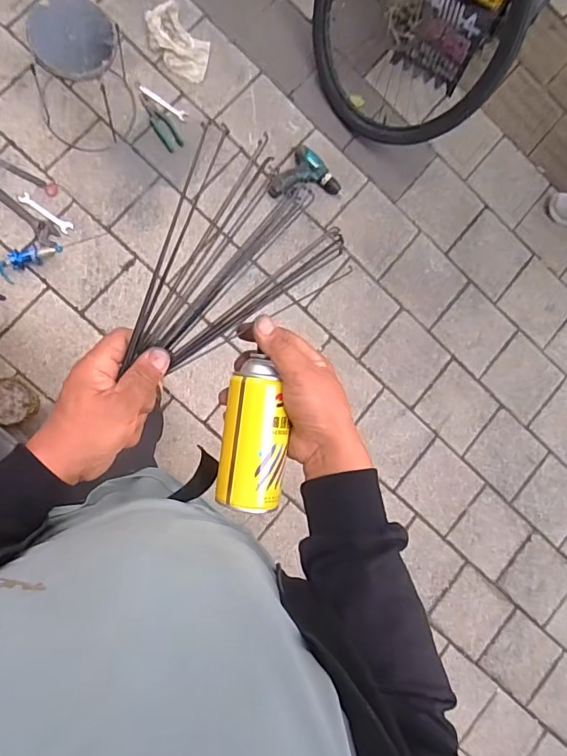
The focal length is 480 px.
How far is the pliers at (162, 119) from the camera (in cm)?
150.9
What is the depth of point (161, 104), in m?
1.50
